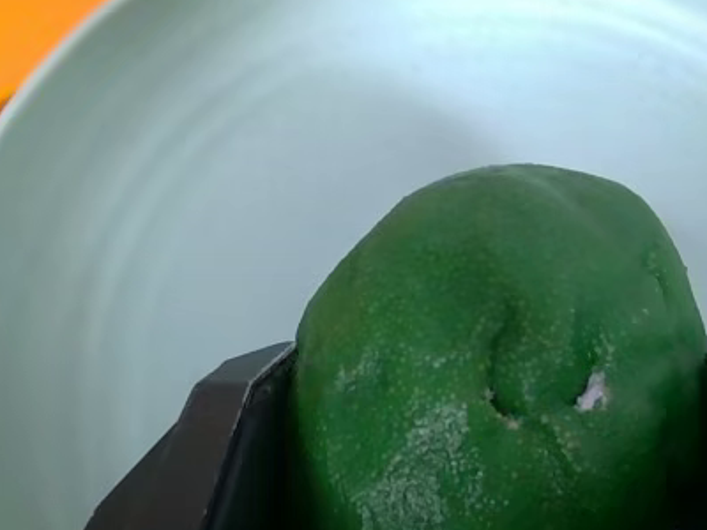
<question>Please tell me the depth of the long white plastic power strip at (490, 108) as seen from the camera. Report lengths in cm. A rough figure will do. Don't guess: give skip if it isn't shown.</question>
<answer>skip</answer>
<question>Judge whether the dark-green fruit at (492, 449) lies more than 10 cm away from the camera. Write 1 for yes and 0 for no. Don't guess: give skip if it isn't shown.</question>
<answer>0</answer>
